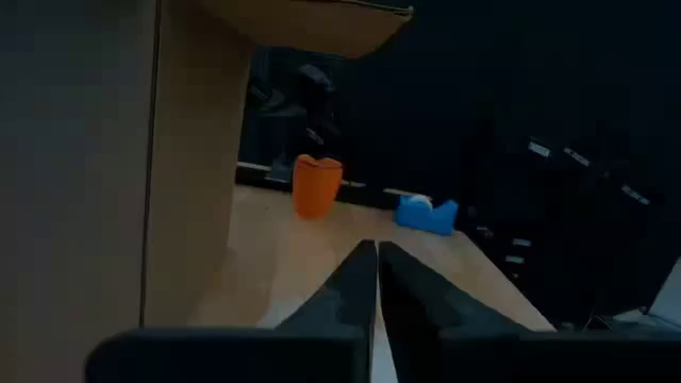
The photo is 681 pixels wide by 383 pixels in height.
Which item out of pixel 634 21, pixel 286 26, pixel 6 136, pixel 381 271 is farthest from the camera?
pixel 634 21

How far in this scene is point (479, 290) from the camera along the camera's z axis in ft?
1.53

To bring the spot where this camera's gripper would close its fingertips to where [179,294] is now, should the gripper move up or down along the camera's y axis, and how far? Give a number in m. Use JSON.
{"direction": "down", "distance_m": 0.062}

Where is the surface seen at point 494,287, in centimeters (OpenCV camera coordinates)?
(21.5, 13.3, 48.9)

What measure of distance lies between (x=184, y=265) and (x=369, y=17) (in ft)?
0.76

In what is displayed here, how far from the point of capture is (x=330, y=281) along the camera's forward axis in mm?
76

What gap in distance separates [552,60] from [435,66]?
260mm

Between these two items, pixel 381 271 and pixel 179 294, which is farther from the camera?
pixel 179 294

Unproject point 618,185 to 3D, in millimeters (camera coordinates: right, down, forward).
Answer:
(656, -21, 811)

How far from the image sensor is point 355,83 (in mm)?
769

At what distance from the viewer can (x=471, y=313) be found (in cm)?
6.2

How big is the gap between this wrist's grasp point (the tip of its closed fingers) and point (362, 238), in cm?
45.9

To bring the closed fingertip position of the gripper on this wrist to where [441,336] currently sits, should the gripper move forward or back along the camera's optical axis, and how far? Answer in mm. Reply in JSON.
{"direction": "back", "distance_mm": 54}

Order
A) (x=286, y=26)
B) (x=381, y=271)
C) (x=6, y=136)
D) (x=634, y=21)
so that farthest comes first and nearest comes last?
1. (x=634, y=21)
2. (x=286, y=26)
3. (x=6, y=136)
4. (x=381, y=271)

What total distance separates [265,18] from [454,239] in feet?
1.82

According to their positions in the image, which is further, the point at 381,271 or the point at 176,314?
the point at 176,314

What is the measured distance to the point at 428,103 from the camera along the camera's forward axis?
782 mm

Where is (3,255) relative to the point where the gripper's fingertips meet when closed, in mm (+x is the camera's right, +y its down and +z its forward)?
(-189, 13, 70)

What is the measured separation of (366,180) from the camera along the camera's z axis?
81.5 centimetres

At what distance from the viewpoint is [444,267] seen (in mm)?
520

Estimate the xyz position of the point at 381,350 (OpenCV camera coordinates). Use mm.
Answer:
(35, 145, 318)

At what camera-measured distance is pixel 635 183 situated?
810mm

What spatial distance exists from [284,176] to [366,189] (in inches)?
6.95

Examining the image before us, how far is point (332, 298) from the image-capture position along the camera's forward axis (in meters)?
0.07

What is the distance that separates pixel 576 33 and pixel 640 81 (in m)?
0.19

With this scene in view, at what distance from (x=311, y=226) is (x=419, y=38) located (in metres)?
0.49

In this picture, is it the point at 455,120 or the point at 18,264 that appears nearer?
the point at 18,264
